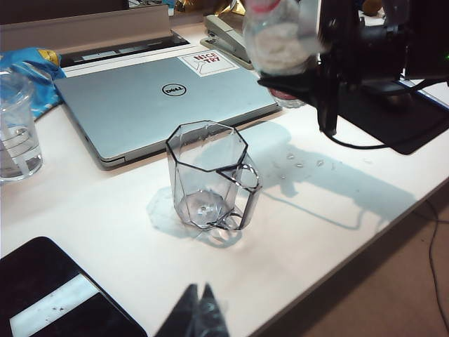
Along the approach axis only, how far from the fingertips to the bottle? Roughly 27.0 cm.
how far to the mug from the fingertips Roughly 20.1 cm.
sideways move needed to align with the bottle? Right by 5.3 cm.
